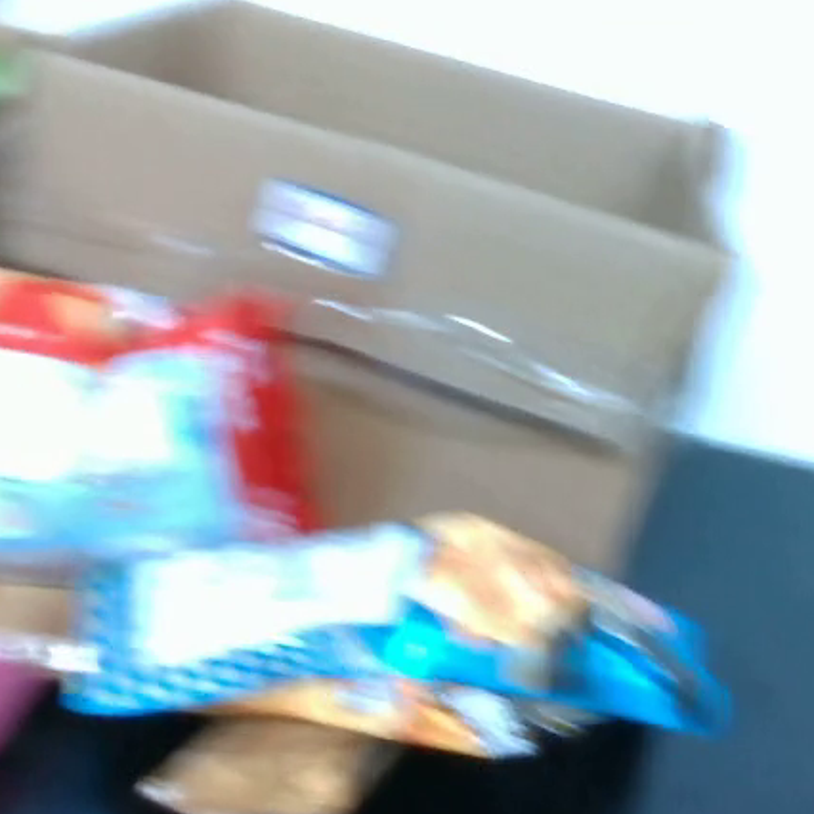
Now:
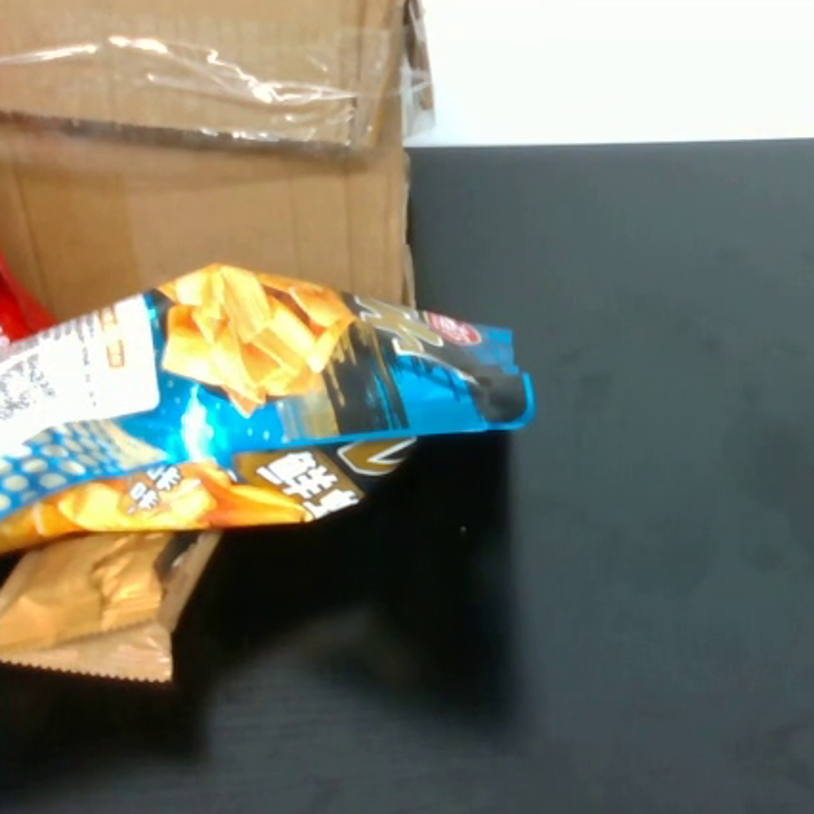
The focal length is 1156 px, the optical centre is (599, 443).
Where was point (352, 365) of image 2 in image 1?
[575, 637]
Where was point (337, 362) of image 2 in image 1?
[563, 630]
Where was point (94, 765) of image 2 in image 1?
out of view
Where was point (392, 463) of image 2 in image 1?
[576, 728]
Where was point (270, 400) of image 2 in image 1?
[495, 647]
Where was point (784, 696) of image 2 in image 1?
out of view
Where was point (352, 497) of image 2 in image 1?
[530, 747]
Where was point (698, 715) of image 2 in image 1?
out of view
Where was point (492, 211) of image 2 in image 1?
[695, 502]
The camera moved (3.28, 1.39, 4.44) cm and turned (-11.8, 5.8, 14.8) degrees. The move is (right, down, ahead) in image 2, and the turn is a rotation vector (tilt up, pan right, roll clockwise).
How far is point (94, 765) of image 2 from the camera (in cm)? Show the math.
Match in image 1: out of view, so can't triangulate
Depth by eye ≈ 33.9 cm
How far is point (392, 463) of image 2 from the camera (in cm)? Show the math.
Match in image 1: (576, 728)
Lens distortion: small
With the camera's turn undone = (576, 728) rotated by (11.8, -5.8, -14.8) degrees = (503, 499)
Parallax in x = 503 - 392 = 111 px
Pixels from centre = 503 - 599 = -96 px
Depth = (focal length × move right - pixels from centre × move ahead) / parallax = (1156 × 3.28 - (-96) × 4.44) / 111 = (3791.68 - (-426.24)) / 111 = 4217.92 / 111 = 38.0 cm
